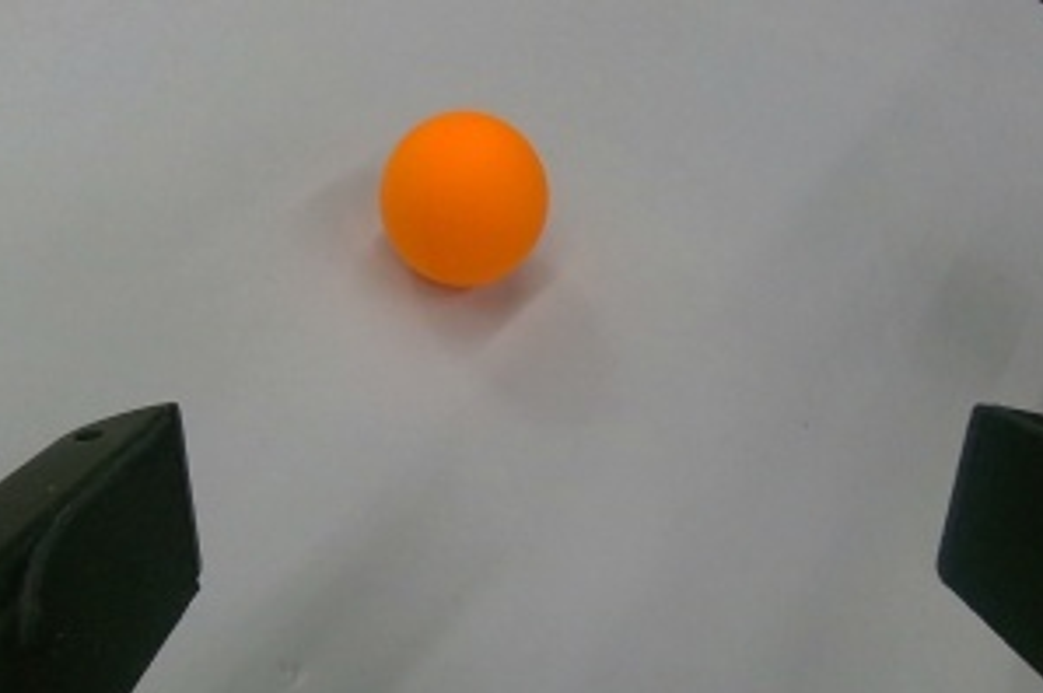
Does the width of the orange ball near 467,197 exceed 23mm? yes
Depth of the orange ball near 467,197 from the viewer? 170mm
